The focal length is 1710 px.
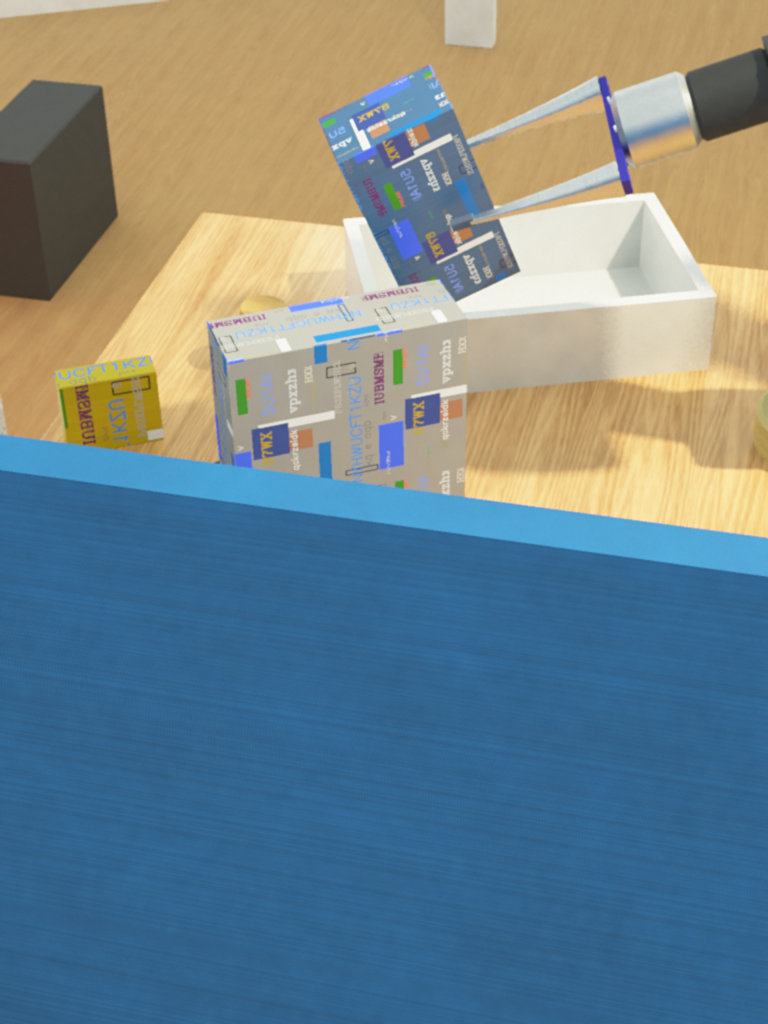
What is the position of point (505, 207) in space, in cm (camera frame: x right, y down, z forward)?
(8.6, -21.6, 121.8)

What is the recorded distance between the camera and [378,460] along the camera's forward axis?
48.77 inches

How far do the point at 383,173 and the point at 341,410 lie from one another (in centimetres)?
16.9

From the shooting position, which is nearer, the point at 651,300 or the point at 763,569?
the point at 763,569

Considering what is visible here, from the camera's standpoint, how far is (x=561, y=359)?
150.2 centimetres

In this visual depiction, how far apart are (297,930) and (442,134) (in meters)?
0.66

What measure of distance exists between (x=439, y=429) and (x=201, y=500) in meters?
0.68

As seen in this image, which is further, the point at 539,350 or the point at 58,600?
the point at 539,350

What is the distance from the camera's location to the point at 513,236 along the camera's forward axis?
5.370 feet

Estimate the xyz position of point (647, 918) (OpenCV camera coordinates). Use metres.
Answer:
(0.099, 0.152, 0.641)

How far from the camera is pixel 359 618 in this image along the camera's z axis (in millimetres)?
587

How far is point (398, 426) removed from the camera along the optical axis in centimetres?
122.7

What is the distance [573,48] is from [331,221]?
105.8 centimetres

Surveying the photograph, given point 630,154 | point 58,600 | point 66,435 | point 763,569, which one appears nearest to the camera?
point 763,569

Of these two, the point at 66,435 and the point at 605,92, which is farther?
the point at 66,435

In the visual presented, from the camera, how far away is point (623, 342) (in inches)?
59.11

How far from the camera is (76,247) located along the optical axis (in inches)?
131.56

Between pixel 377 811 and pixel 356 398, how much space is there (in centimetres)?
59.0

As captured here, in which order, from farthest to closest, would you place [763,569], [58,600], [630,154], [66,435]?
[66,435] → [630,154] → [58,600] → [763,569]

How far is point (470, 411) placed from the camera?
4.872 feet

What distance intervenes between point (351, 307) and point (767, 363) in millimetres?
497

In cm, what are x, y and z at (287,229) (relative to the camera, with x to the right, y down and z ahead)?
(-9.9, -29.0, 175.8)

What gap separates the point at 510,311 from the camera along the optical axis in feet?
4.83
